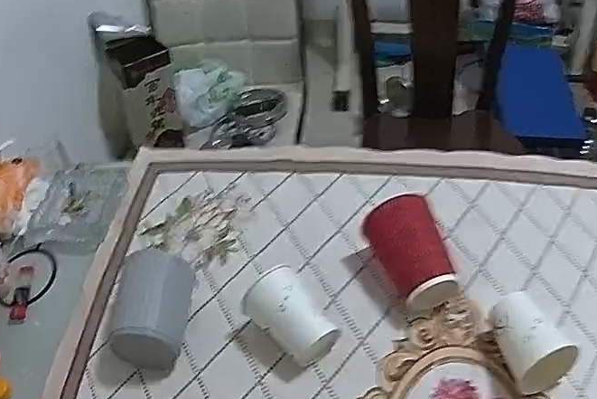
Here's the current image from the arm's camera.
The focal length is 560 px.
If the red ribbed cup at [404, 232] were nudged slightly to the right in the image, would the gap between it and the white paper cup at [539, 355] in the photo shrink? yes
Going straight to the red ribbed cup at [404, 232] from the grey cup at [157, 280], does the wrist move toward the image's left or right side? right
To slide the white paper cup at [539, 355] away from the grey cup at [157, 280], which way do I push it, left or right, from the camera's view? right
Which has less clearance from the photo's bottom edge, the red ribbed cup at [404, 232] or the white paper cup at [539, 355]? the white paper cup
